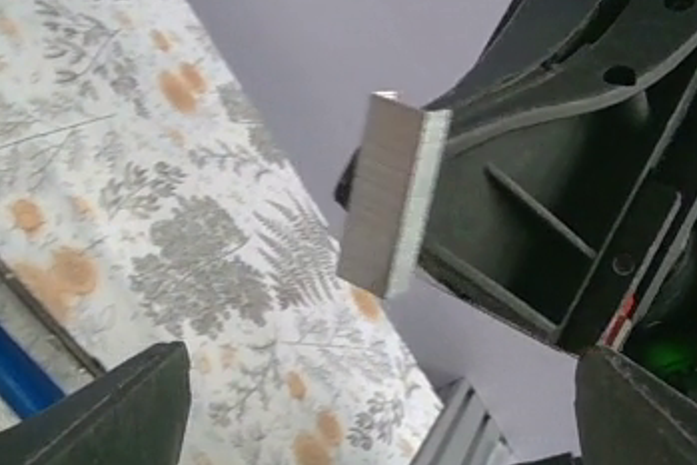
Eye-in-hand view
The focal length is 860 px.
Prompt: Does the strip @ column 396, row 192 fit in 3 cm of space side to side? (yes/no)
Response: Yes.

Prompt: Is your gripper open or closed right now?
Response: My gripper is open, with a wide gap between its two dark fingers.

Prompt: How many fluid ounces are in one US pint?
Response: 16 US fluid ounces

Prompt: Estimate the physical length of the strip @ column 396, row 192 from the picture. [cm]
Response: Around 4 cm.

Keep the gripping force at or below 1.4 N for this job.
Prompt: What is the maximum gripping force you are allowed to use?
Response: The maximum gripping force allowed is 1.4 N.

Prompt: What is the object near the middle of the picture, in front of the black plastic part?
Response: It is a small silvery metallic block that looks like a stick of staples.

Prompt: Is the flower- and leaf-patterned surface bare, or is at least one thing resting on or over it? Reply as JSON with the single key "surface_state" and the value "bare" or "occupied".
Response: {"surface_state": "occupied"}

